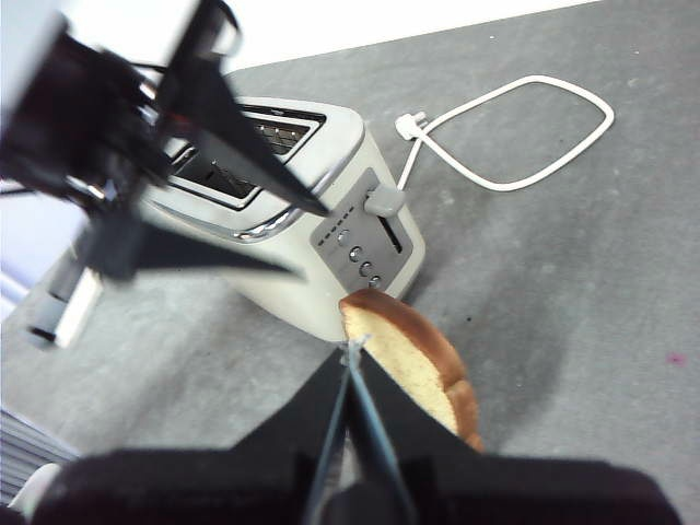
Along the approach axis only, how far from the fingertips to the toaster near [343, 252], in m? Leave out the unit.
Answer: 0.261
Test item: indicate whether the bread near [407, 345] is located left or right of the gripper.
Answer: right
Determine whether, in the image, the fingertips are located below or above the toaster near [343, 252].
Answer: below
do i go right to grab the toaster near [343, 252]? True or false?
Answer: false
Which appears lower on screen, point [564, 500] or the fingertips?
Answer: point [564, 500]
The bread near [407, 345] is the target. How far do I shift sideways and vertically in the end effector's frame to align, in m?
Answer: right: 0.031, down: 0.088
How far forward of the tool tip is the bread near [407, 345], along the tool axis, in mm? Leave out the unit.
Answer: 152
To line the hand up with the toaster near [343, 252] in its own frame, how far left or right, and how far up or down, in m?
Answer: left: 0.011, down: 0.066
